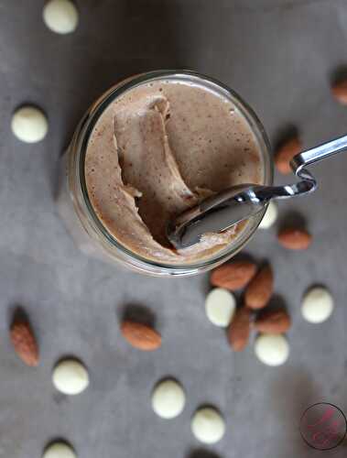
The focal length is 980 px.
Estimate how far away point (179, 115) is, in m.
0.368
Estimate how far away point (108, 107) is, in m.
0.361
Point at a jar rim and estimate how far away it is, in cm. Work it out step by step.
Location: (82, 152)
Opposite edges: (150, 71), (189, 273)
Size in pixels = √((189 - 150)² + (273 - 71)²) = 206 px
True size ≈ 7.7 cm
Distance = focal length · true size / size in pixels = 980 · 7.7 / 206 = 36.6 cm
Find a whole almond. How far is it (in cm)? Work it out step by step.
Location: (24, 342)
Opposite edges: (16, 319), (33, 365)
Size in pixels = √((33 - 16)² + (365 - 319)²) = 49 px
True size ≈ 2.1 cm
Distance = focal length · true size / size in pixels = 980 · 2.1 / 49 = 42.0 cm
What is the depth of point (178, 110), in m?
0.369
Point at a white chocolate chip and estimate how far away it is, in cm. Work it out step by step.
Location: (168, 398)
Opposite edges: (167, 418), (169, 379)
Size in pixels = √((169 - 167)² + (418 - 379)²) = 39 px
True size ≈ 1.7 cm
Distance = focal length · true size / size in pixels = 980 · 1.7 / 39 = 42.7 cm
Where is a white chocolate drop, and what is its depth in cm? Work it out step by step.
Location: (220, 307)
Opposite edges: (219, 288), (221, 326)
Size in pixels = √((221 - 219)² + (326 - 288)²) = 38 px
True size ≈ 1.7 cm
Distance = focal length · true size / size in pixels = 980 · 1.7 / 38 = 43.8 cm
